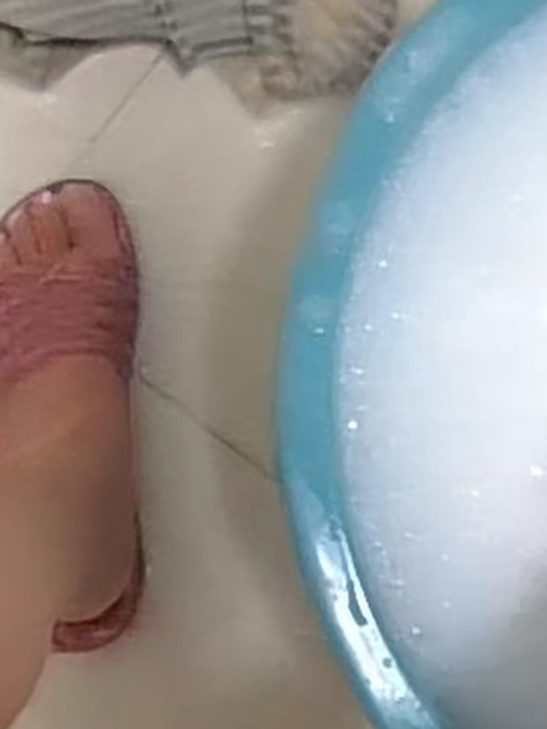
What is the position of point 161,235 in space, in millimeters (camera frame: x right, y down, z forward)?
(-58, -67, 612)

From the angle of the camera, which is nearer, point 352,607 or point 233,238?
point 352,607

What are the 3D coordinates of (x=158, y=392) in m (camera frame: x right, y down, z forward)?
(-0.059, 0.014, 0.604)

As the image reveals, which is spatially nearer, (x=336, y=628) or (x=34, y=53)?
(x=336, y=628)

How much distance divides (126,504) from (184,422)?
6.0 cm

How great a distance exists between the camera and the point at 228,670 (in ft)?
1.96

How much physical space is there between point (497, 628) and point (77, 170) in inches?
12.62

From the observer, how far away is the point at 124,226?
0.60 meters

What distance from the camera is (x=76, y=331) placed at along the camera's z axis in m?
0.55

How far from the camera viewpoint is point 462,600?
428 millimetres

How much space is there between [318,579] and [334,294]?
98mm

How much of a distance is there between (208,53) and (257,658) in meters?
0.30

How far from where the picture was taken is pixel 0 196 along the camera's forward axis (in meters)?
0.60

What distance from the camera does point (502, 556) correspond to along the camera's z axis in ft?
1.42

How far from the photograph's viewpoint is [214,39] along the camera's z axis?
1.890 ft

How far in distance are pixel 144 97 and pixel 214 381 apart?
0.15 m

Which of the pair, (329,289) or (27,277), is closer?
(329,289)

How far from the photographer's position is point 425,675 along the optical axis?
41.8cm

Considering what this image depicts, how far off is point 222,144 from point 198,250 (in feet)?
0.19

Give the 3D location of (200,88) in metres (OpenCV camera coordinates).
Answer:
(-0.039, -0.145, 0.615)

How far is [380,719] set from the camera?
0.40 metres
